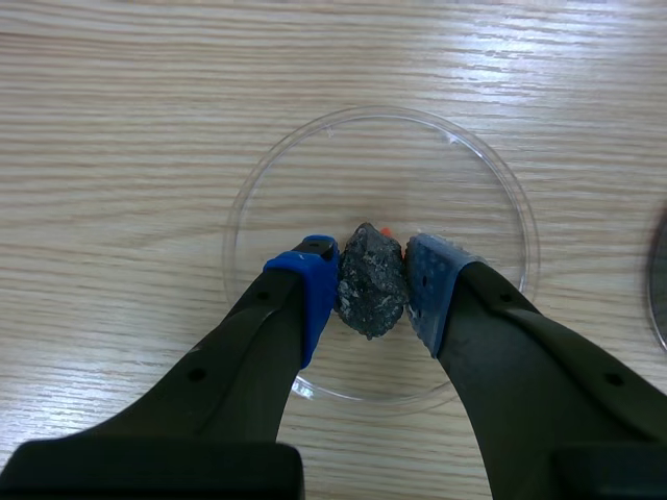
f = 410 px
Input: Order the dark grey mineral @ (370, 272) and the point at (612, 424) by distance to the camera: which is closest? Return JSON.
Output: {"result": "point at (612, 424)"}
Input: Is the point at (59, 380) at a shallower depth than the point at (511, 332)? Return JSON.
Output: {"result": false}
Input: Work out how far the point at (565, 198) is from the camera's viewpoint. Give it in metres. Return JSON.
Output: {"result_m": 0.121}
